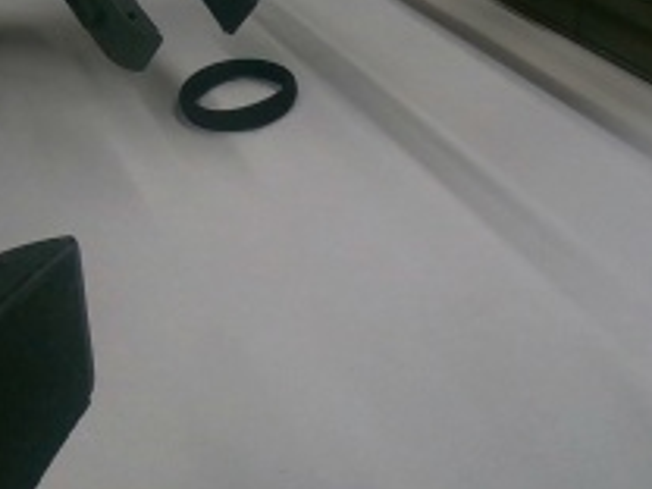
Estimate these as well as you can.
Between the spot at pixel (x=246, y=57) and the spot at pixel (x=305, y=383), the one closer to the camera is the spot at pixel (x=305, y=383).
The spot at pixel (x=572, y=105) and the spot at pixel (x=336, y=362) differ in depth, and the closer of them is the spot at pixel (x=336, y=362).
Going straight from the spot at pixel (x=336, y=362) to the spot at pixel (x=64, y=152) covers 142 mm.
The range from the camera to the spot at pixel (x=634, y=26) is 273 mm.
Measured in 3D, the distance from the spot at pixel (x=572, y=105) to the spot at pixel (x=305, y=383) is 167 mm.
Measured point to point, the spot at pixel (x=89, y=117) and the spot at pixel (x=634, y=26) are 226 mm apart.
